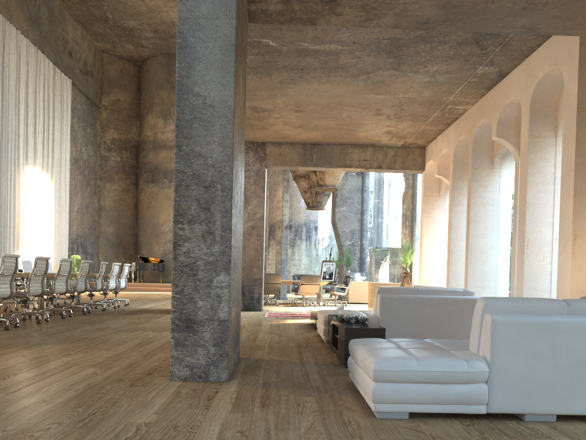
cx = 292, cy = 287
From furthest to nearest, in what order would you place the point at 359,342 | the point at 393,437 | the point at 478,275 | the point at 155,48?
1. the point at 155,48
2. the point at 478,275
3. the point at 359,342
4. the point at 393,437

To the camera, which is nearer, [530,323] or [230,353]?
[530,323]

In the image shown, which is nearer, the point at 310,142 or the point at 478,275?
the point at 478,275

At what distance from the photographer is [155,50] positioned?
24.3m

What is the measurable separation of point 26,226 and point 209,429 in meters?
17.4

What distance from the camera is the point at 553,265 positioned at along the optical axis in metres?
6.76

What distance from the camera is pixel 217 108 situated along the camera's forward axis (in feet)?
12.4

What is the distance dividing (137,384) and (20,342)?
270cm

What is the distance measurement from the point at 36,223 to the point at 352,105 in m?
13.8

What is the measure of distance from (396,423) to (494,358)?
689 millimetres

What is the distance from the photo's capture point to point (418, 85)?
7.87 m

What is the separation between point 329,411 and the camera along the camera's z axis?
10.1ft

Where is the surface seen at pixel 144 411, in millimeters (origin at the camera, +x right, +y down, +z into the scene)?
(-871, 723, 2948)

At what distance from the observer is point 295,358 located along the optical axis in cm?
499

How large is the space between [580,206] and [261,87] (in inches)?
198

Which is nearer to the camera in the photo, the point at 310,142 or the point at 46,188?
the point at 310,142

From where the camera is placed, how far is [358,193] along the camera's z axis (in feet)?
59.0

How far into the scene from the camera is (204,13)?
3.78m

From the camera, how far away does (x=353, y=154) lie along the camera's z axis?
11.5m

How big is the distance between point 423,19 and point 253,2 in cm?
159

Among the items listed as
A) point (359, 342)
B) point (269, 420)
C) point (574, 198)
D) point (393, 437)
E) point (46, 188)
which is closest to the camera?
point (393, 437)

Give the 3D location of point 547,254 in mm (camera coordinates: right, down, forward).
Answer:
(3429, -457, 6765)

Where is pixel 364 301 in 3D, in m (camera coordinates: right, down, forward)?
(2.27, 0.43, 16.05)
